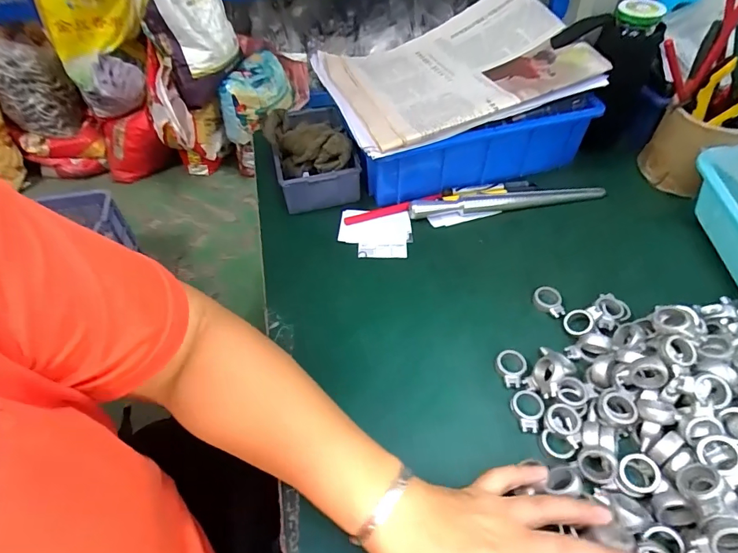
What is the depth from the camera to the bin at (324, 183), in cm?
54.5
